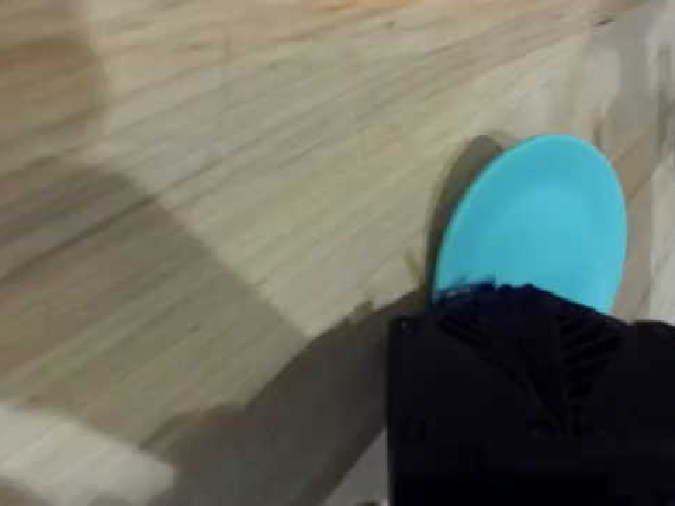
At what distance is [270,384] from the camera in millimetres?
139

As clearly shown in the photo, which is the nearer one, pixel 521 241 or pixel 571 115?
pixel 521 241

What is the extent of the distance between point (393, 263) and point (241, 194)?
64mm

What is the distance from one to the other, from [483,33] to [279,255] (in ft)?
0.419

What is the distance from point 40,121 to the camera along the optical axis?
0.094 metres

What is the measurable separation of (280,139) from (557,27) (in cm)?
18.6

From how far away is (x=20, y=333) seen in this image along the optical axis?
9.6 centimetres

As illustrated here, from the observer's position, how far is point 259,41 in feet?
0.410

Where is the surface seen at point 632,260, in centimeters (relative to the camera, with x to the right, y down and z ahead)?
(23.8, 0.6, 39.6)

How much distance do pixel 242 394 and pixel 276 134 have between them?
0.218 feet

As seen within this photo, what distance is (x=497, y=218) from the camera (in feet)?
0.614

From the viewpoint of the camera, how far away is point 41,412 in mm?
100

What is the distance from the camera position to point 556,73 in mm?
251

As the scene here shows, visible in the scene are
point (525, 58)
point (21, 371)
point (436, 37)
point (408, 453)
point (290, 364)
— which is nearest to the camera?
point (21, 371)

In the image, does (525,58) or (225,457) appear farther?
(525,58)

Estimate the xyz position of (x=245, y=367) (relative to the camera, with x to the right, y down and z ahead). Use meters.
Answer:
(-0.023, 0.029, 0.132)

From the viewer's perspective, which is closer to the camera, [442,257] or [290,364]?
[290,364]

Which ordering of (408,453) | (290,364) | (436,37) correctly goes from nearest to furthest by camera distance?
(408,453)
(290,364)
(436,37)

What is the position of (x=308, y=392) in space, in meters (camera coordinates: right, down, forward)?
(-0.008, 0.041, 0.149)

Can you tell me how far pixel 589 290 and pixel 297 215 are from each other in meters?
0.141

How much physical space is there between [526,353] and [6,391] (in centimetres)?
13.0

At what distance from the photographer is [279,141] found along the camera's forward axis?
0.433 ft

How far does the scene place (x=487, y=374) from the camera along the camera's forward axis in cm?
13.9
